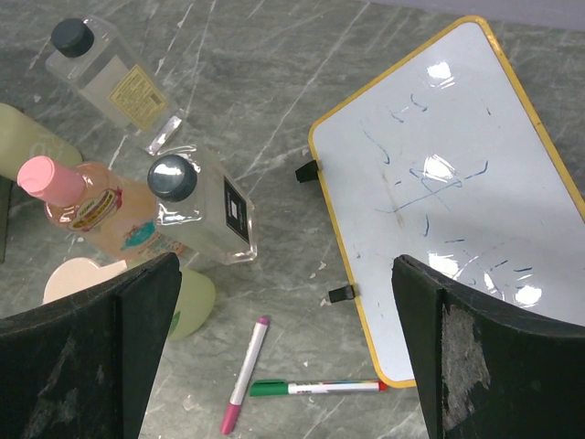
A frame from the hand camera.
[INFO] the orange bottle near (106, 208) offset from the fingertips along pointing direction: 114 millimeters
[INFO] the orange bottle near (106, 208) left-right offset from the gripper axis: 159 millimeters to the left
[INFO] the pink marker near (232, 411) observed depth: 373 millimeters
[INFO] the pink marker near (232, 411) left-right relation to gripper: left
